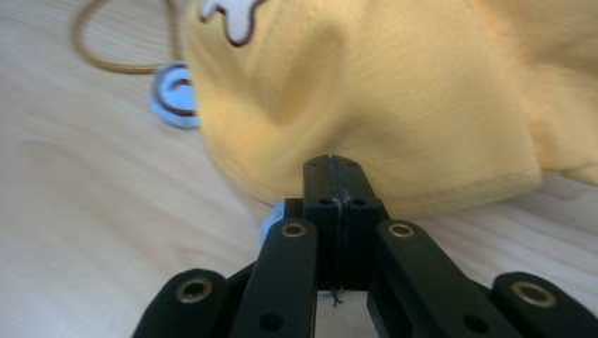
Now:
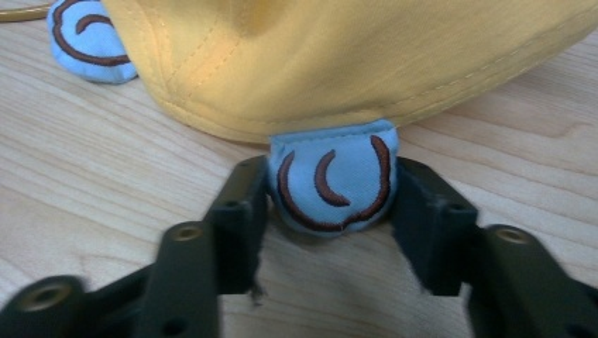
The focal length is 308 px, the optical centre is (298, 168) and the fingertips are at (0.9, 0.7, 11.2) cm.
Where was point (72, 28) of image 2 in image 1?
[166, 86]
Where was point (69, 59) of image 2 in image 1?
[159, 108]
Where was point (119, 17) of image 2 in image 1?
[198, 88]
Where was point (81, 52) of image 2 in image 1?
[167, 103]
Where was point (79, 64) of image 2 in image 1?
[164, 111]
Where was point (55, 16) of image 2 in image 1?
[159, 76]
